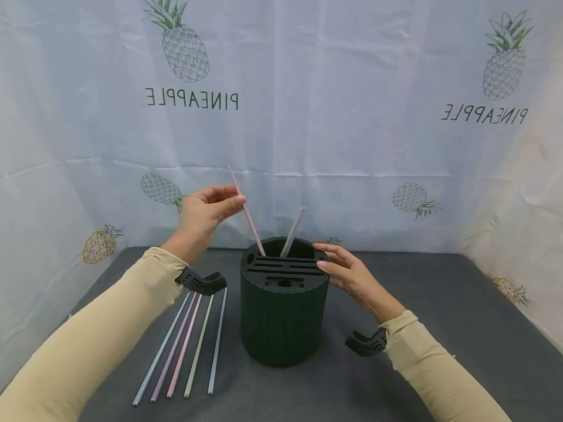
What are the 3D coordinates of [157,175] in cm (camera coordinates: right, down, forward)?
(-28.4, -9.2, 62.5)

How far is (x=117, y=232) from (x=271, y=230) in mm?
429

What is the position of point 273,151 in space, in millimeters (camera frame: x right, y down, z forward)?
(-18, -144, 582)

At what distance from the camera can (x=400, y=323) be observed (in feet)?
1.224

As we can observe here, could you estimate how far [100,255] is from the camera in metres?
0.777

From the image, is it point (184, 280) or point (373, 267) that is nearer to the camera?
point (184, 280)

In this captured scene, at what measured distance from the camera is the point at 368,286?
0.404 meters

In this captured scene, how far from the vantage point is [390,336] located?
373mm

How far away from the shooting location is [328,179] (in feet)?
2.075

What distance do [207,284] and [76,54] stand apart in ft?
1.775

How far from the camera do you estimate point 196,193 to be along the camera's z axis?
0.411 meters

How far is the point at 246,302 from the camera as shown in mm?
479

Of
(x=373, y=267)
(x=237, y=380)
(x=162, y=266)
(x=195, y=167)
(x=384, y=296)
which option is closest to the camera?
(x=162, y=266)

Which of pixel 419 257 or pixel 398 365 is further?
pixel 419 257

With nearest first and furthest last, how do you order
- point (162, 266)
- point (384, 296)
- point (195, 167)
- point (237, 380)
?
1. point (162, 266)
2. point (384, 296)
3. point (237, 380)
4. point (195, 167)

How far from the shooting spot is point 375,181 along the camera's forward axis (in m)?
0.648

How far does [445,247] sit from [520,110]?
42.8 centimetres

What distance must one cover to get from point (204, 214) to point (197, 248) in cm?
5.4

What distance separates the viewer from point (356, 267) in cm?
43.7

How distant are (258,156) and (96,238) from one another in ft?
1.723

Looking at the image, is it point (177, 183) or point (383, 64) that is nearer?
point (383, 64)

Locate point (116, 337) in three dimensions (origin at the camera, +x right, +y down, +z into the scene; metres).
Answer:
(-0.178, 0.152, 0.294)

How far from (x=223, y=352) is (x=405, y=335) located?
1.078ft
